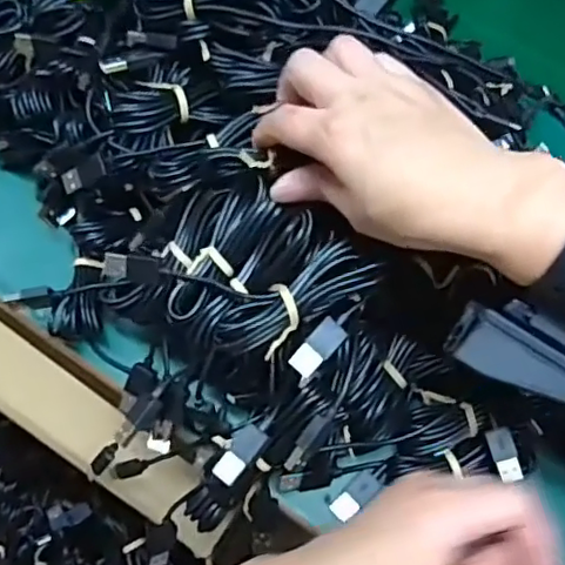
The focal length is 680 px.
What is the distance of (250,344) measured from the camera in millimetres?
336

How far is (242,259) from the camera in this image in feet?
1.172

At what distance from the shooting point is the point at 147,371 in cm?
39.9

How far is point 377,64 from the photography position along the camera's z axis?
0.329 m

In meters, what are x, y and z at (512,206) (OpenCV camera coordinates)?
(0.092, -0.031, 0.267)

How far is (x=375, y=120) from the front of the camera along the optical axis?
0.960 ft

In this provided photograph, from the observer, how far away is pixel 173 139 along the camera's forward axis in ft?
1.326

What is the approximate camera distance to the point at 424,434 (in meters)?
0.374

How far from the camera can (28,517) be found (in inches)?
23.00

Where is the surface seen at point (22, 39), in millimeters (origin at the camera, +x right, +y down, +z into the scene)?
(-158, -149, 415)

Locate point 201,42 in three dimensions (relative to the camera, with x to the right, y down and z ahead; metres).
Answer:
(-0.044, -0.131, 0.368)

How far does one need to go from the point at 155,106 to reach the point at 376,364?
7.62 inches

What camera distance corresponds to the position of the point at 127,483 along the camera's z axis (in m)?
0.434
